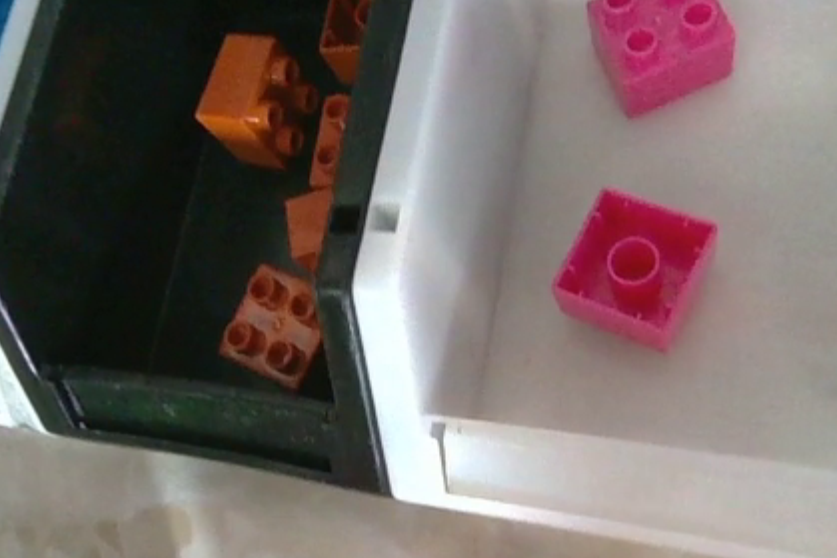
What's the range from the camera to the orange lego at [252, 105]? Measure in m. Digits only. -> 0.25
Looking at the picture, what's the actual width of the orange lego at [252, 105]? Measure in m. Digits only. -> 0.03
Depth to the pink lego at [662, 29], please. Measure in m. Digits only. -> 0.22
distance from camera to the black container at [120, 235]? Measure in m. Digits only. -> 0.26
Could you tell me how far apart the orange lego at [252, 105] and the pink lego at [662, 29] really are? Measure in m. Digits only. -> 0.12
